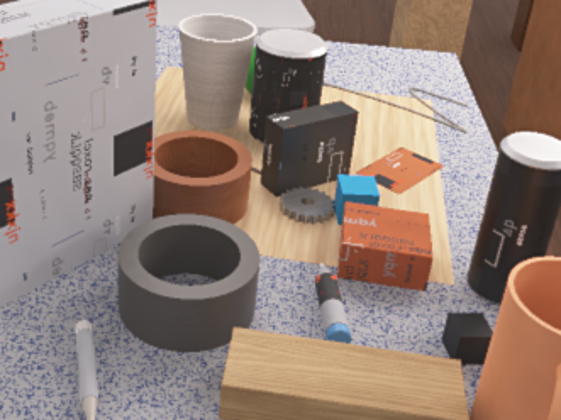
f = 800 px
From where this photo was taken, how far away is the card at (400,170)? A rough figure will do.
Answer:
82 centimetres
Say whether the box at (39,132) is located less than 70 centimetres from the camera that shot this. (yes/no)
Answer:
yes
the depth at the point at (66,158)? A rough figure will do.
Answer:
58 centimetres
